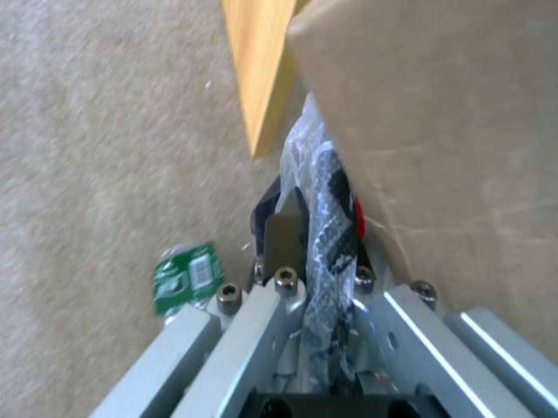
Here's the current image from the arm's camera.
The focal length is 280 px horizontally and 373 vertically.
From the viewpoint of this photo, the printed liner at 325,233 is 11.1cm away.
From the printed liner at 325,233 to pixel 189,202 it is 34.2cm.
Measured from the camera, pixel 455,340 is 7.3cm away.
Along the camera's viewing axis, pixel 189,202 is 41.8cm out.
distance from pixel 113,107 to pixel 455,340 is roughly 48.1cm
From the lens, pixel 139,276 is about 37.9cm away.
The distance between the camera and pixel 216,39 comes out to 49.9cm.
The distance between the camera and pixel 61,73 comes out to 41.9cm.
